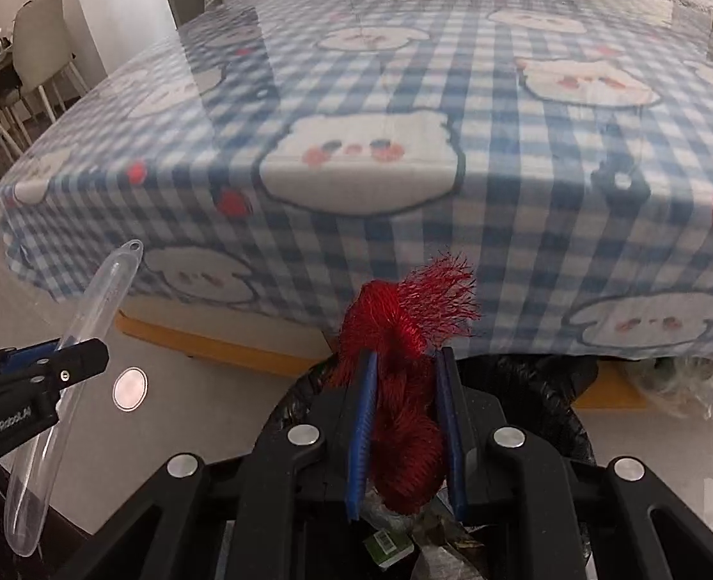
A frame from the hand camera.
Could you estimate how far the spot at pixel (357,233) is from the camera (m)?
0.205 metres

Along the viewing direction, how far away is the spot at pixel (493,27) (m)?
0.278 metres

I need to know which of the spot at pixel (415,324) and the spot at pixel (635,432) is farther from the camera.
the spot at pixel (635,432)

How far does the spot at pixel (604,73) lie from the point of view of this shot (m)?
0.206 metres

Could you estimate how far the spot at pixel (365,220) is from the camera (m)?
0.196 metres

